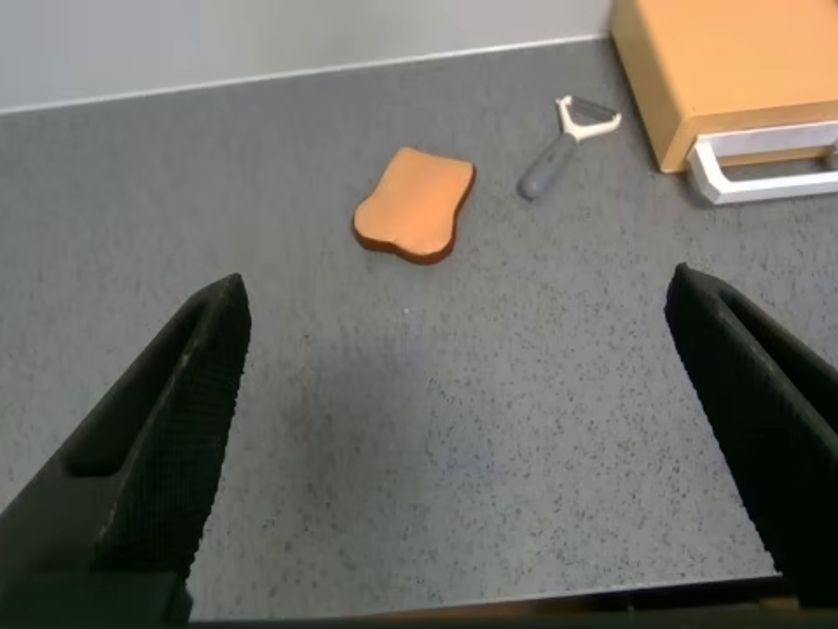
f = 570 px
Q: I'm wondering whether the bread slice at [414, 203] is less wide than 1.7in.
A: No.
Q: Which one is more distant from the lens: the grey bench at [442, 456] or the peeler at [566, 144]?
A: The peeler.
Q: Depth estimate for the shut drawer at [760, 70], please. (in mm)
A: About 497mm.
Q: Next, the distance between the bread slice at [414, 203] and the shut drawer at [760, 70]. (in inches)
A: About 13.0in.
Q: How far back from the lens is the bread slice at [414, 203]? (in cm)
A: About 52.6cm.
